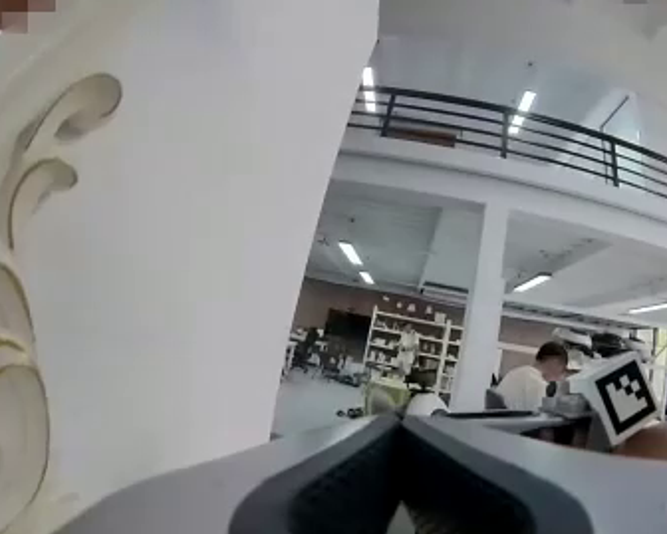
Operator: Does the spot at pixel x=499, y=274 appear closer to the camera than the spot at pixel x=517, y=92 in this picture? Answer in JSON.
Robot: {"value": true}
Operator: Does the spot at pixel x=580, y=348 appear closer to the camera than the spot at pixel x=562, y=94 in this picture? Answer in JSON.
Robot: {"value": true}
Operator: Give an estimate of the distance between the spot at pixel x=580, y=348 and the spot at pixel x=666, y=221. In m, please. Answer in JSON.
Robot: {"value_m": 1.7}
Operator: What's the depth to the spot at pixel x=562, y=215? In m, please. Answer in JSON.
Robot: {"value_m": 2.3}
